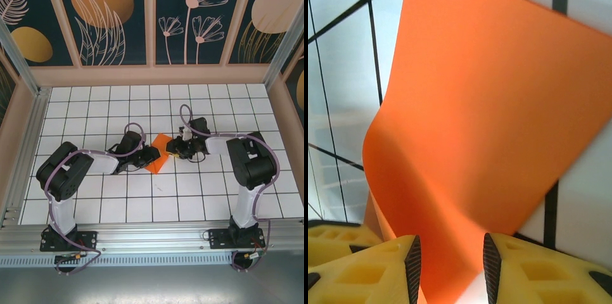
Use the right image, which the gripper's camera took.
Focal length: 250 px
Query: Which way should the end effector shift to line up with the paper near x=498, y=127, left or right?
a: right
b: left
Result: a
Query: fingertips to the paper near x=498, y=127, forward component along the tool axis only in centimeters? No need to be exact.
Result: 1 centimetre
